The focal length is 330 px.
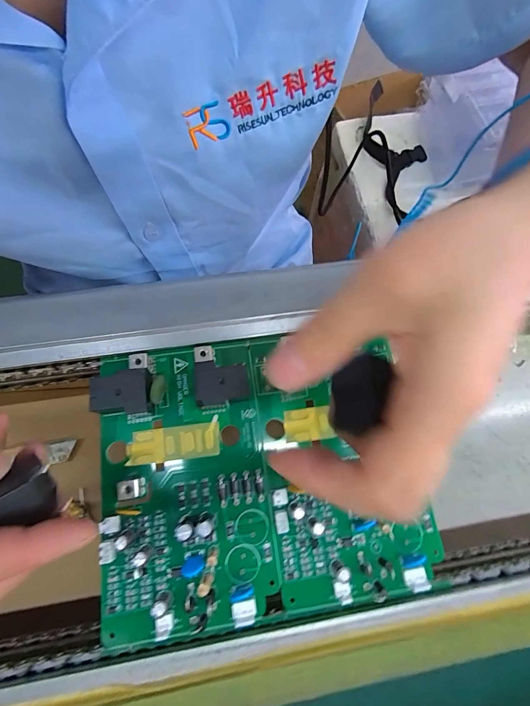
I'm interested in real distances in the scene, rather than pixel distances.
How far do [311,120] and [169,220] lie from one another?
0.102 meters

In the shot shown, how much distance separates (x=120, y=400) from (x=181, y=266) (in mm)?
112

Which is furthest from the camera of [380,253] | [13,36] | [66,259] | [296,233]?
[296,233]

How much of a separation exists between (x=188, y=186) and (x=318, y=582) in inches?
9.55

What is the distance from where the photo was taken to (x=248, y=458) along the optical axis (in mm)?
200

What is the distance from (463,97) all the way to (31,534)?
65.7 cm

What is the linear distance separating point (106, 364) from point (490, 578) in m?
0.267

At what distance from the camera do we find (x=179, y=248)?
231 mm

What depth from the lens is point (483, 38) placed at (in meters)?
0.193

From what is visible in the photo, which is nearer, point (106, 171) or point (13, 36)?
point (13, 36)

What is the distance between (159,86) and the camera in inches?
6.52

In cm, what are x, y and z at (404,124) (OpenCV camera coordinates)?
(25.6, -42.0, 60.0)

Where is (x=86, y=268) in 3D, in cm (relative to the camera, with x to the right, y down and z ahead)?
(-12.0, -5.7, 22.1)

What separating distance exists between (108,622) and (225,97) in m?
0.286

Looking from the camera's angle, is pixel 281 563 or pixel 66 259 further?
pixel 66 259

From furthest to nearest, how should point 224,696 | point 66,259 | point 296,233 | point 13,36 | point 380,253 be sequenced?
point 296,233 > point 66,259 > point 224,696 > point 13,36 > point 380,253

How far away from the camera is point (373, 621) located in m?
0.175

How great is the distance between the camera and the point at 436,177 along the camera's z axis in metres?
0.569

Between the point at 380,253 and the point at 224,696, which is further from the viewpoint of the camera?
the point at 224,696

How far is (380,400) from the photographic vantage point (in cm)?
12.3

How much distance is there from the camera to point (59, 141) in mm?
159

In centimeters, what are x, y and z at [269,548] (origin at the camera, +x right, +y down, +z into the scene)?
(0.3, 11.2, 18.7)

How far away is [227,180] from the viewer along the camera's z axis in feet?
0.649
